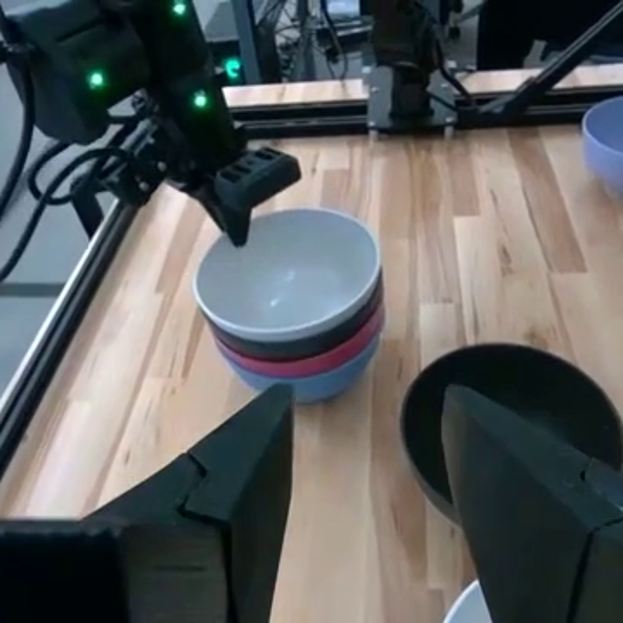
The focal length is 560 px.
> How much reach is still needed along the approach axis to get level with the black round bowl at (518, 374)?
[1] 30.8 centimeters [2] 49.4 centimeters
1
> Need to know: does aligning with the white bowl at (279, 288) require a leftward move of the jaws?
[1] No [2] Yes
2
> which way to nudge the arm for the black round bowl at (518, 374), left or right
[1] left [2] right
2
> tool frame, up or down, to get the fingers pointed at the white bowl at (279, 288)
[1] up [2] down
2
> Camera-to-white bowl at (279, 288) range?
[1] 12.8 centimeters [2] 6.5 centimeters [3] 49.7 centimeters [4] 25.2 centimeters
3
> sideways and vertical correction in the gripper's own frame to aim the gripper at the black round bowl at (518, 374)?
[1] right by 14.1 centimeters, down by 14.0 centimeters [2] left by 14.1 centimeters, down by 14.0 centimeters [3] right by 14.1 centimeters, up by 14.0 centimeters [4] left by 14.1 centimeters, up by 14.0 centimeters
1
